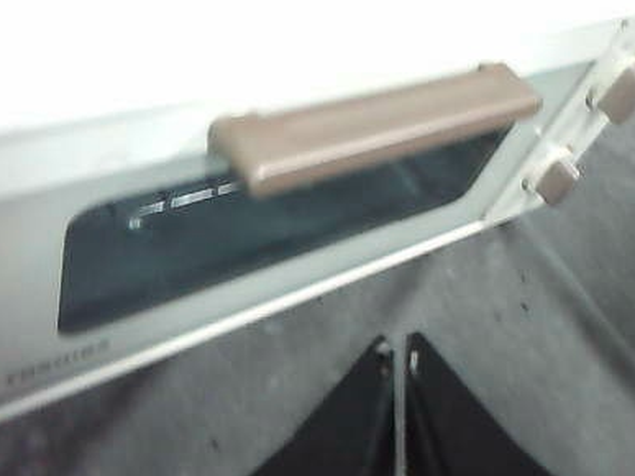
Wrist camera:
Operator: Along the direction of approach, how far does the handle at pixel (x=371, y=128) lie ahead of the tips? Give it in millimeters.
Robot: I'd say 133 millimeters.
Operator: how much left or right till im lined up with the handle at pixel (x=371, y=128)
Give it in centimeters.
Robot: Around 1.0 centimeters to the left.
